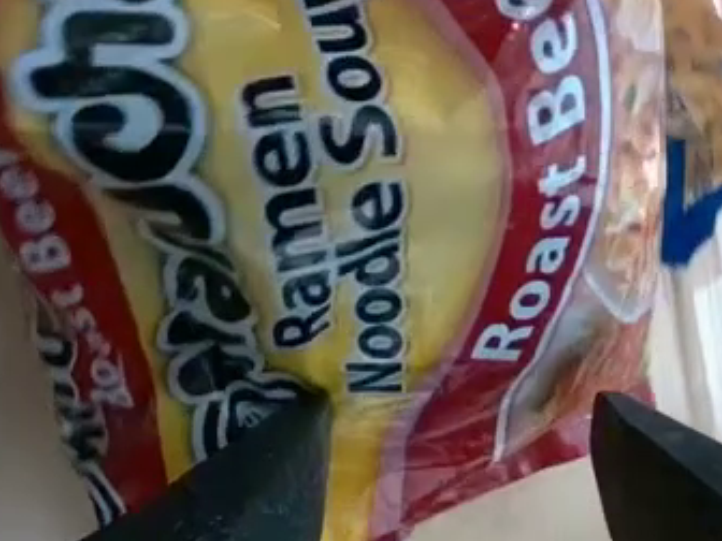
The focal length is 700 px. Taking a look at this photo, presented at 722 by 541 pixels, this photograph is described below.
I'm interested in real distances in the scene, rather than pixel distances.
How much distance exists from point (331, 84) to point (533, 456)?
0.074 metres

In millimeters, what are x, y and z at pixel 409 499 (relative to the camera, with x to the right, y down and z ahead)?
(8, 38, 114)

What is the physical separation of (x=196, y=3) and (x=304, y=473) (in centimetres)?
5.6

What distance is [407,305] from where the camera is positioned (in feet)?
0.304

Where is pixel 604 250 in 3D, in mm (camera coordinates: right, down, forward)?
(36, -3, 101)

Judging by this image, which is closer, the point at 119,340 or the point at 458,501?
the point at 119,340

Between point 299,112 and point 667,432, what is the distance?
0.195ft

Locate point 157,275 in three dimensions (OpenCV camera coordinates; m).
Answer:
(-0.024, 0.001, 0.087)

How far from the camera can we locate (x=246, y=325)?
0.090m

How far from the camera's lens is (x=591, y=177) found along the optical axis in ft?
0.310

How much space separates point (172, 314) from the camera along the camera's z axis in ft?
0.292

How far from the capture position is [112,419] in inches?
3.74

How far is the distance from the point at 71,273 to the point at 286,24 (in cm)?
3.9

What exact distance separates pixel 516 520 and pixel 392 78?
0.117 meters

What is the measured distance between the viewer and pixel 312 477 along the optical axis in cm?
9.2

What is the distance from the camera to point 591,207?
0.096 meters

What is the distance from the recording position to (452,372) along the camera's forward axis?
0.101 metres

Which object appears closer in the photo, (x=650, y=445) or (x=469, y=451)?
(x=650, y=445)

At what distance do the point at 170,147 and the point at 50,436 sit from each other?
59 mm

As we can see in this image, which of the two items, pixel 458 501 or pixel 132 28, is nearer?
pixel 132 28

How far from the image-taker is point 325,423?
0.099 meters
